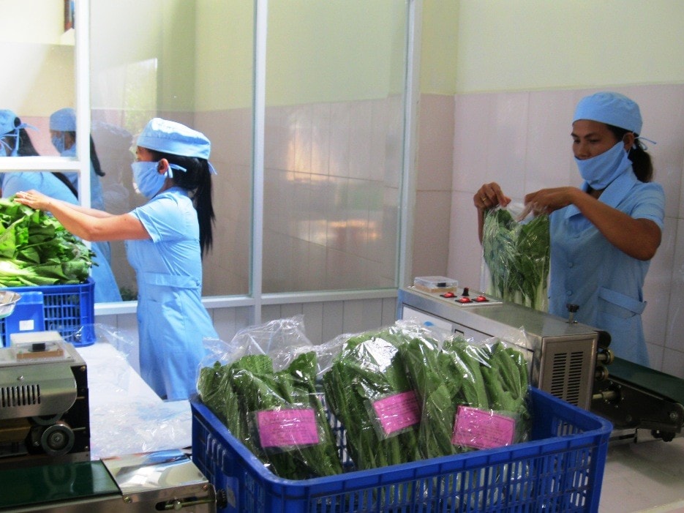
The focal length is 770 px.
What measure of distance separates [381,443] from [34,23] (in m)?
2.81

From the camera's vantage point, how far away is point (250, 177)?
383cm

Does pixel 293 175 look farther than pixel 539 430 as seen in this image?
Yes

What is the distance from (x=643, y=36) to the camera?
3.02 metres

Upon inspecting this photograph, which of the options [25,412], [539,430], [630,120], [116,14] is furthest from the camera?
[116,14]

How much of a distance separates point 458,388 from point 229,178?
258cm

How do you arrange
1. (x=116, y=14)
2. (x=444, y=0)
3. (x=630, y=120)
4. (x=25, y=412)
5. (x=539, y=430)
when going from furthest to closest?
(x=444, y=0)
(x=116, y=14)
(x=630, y=120)
(x=539, y=430)
(x=25, y=412)

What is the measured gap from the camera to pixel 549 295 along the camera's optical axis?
9.89ft

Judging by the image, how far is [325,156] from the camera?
4.01 metres

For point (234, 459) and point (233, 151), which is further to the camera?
point (233, 151)

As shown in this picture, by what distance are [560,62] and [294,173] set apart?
1.40 meters

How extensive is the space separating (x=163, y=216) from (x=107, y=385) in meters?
1.23

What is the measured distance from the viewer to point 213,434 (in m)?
1.29

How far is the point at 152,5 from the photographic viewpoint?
3531 millimetres

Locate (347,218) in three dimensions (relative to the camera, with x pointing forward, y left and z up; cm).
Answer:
(414, -3, 21)

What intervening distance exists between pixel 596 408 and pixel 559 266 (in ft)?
3.61

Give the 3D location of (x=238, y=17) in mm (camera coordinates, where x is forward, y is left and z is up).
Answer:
(3709, 498, 1155)

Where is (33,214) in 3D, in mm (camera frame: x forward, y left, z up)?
(2670, 1073, 147)

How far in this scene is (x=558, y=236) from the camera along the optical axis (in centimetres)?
299

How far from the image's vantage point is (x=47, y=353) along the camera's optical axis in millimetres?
1237

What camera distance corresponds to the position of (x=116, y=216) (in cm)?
330

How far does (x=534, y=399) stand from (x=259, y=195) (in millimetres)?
2503
